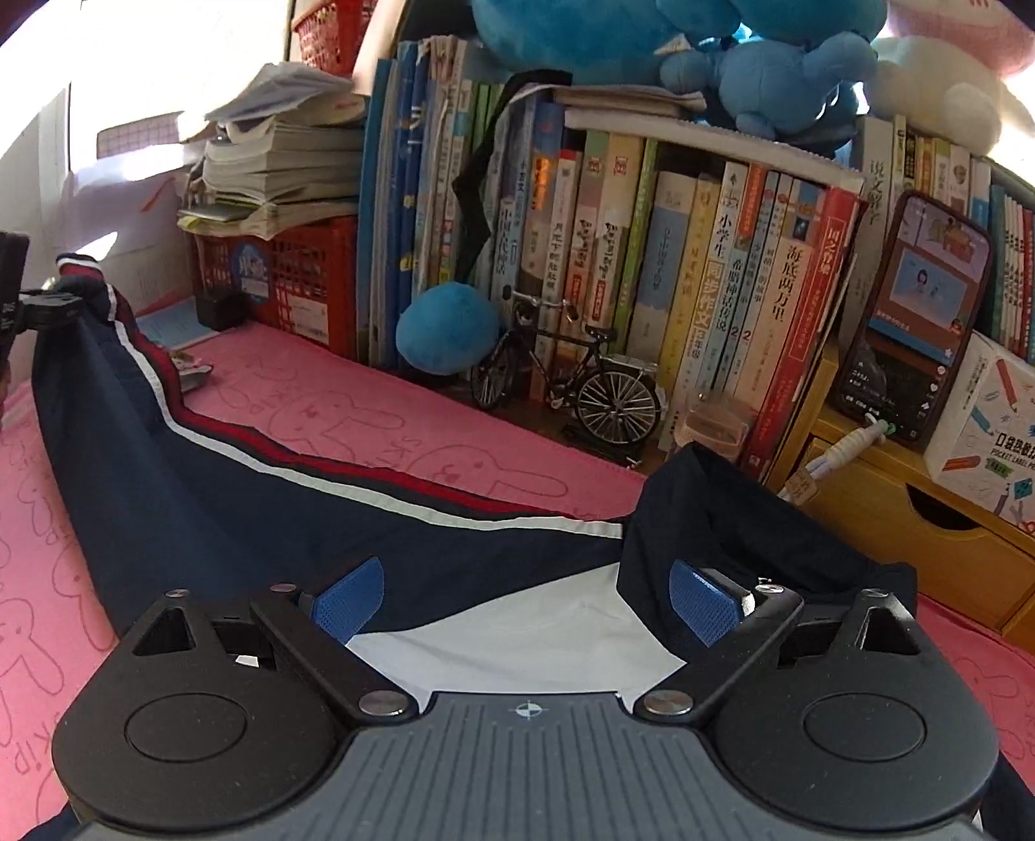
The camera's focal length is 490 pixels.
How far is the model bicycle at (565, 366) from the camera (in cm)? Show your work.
True size ≈ 12.8 cm
Endpoints: (494, 347), (655, 391)
Apparent size = sqrt((655 - 494)^2 + (391 - 347)^2) = 167 px
Depth = focal length * true size / apparent size = 490 * 12.8 / 167 = 37.6 cm
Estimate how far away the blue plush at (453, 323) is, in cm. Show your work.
True size ≈ 7.4 cm
Endpoints: (412, 365), (481, 296)
Apparent size = sqrt((481 - 412)^2 + (365 - 296)^2) = 98 px
Depth = focal length * true size / apparent size = 490 * 7.4 / 98 = 37.0 cm
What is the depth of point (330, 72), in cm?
32.2
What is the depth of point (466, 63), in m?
0.27
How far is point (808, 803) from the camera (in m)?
0.03
